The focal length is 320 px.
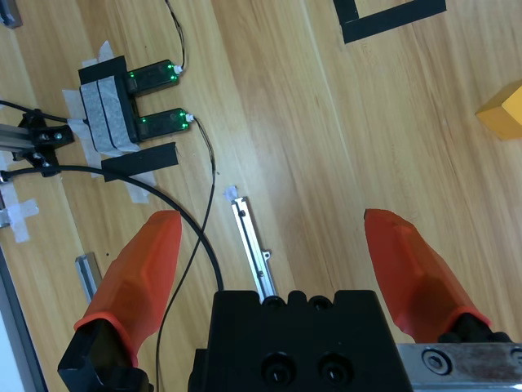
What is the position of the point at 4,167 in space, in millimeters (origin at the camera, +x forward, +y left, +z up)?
(370, 300, 41)

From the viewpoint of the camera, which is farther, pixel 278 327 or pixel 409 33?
pixel 409 33

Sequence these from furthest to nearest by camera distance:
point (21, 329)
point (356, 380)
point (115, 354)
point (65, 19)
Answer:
point (21, 329) > point (65, 19) > point (115, 354) > point (356, 380)

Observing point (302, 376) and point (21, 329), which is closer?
point (302, 376)

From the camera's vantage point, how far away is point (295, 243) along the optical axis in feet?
1.13

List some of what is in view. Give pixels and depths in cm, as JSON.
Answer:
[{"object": "yellow cube", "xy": [504, 112], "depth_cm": 28.0}]

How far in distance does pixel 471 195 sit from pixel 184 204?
300 millimetres

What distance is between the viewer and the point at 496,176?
0.32 meters

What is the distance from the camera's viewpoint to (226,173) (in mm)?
346

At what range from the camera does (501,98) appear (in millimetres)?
289

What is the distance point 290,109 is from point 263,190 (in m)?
0.09

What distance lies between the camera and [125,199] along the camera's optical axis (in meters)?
0.36

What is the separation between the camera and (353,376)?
0.207 ft

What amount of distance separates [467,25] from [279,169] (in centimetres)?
23.3

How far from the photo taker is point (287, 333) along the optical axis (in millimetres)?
72

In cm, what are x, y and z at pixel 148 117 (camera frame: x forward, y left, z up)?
(33.5, 11.8, 8.9)

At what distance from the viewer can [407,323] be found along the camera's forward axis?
4.29 inches

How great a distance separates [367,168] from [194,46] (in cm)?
22.4
